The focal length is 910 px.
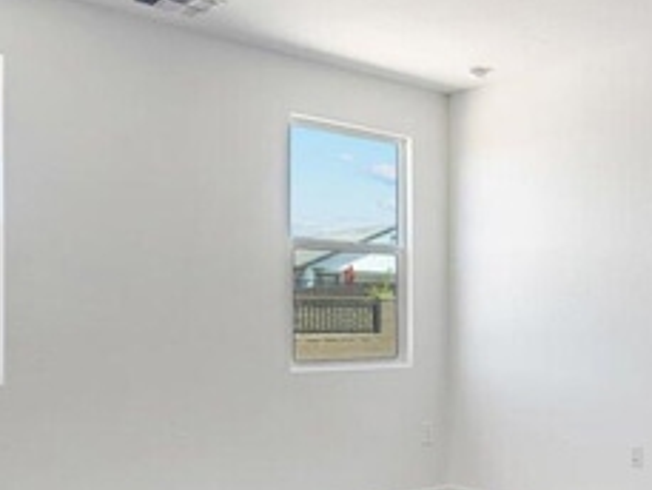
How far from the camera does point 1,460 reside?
4293 millimetres

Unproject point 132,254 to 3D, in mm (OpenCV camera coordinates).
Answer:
(-883, 59, 4689)

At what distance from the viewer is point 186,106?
490 centimetres

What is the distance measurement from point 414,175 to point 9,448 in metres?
2.72

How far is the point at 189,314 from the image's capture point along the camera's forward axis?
4.84 m

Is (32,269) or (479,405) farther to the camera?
(479,405)

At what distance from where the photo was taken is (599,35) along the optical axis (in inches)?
181

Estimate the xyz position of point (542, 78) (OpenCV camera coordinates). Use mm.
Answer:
(1268, -979, 5257)

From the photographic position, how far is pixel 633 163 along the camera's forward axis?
468 centimetres

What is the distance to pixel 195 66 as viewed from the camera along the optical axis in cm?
494

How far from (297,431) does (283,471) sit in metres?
0.23

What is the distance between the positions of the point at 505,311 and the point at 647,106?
5.01 feet

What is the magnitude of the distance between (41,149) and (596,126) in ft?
9.03

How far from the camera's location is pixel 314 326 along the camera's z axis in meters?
5.34

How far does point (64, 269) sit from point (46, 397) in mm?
580

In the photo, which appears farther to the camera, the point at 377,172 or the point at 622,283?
the point at 377,172

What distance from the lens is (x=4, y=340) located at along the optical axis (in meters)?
4.33

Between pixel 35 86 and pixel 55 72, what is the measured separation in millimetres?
117

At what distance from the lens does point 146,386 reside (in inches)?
184

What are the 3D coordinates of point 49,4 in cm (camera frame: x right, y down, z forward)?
(-118, -106, 455)
